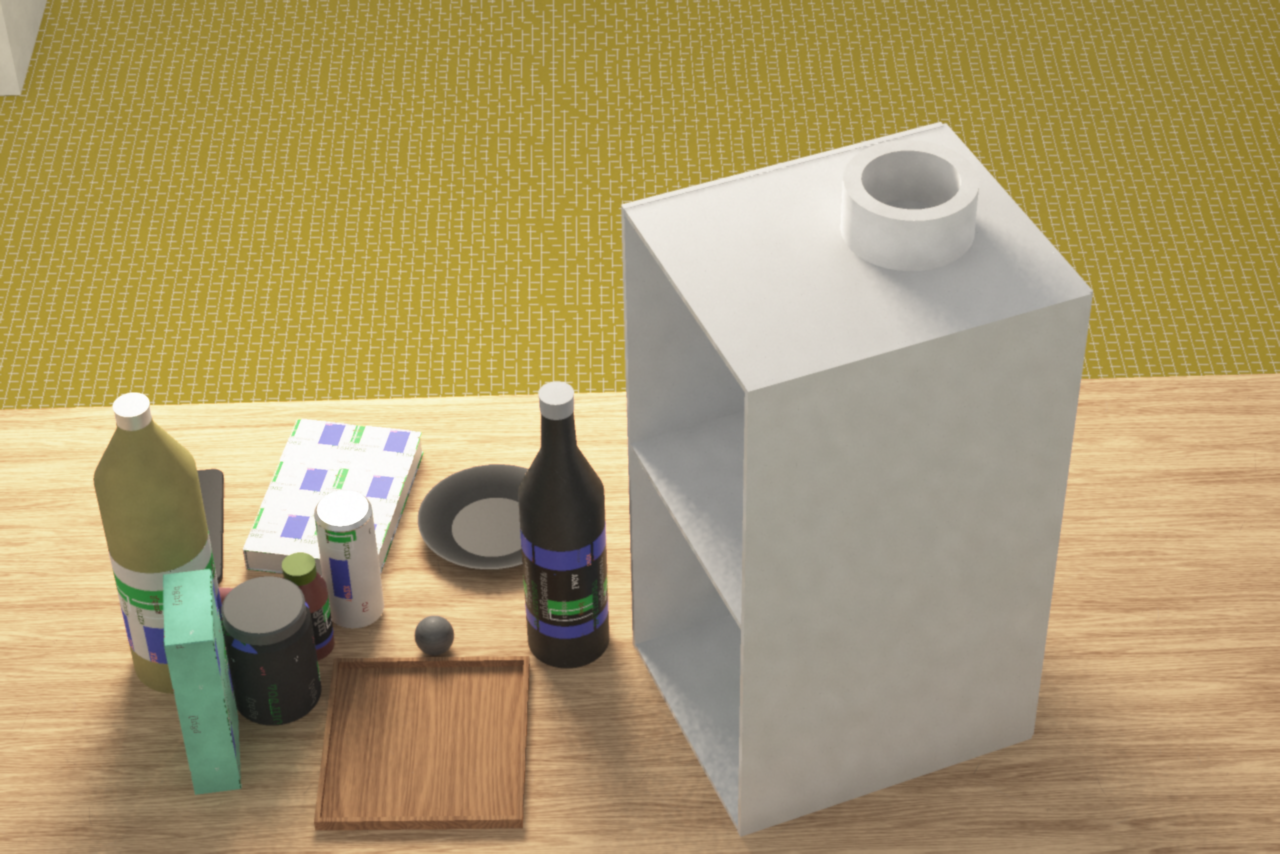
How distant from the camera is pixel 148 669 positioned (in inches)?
89.01

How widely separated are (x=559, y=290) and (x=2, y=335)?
853mm

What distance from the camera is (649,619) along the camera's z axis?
2289 millimetres

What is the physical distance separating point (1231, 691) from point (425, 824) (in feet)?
2.400

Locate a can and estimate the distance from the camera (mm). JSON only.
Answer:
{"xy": [349, 558], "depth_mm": 2265}

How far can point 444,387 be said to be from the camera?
146.41 inches

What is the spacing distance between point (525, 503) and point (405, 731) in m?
0.239

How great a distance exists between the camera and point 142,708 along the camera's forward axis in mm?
2262

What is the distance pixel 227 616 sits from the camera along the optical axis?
85.80 inches

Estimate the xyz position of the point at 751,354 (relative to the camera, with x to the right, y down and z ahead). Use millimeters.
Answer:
(82, -53, 1837)

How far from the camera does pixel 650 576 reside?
88.70 inches

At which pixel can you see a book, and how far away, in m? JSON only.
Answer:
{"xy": [325, 471], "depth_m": 2.453}

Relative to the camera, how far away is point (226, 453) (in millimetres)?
2514

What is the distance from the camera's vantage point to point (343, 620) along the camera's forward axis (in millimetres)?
2320

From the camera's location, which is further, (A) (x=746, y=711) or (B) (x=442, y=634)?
(B) (x=442, y=634)

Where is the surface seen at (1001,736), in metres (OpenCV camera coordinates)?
(0.317, 0.271, 2.199)

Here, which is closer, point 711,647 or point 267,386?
point 711,647

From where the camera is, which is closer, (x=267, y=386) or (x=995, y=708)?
(x=995, y=708)

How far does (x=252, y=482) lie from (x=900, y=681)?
73.4 centimetres
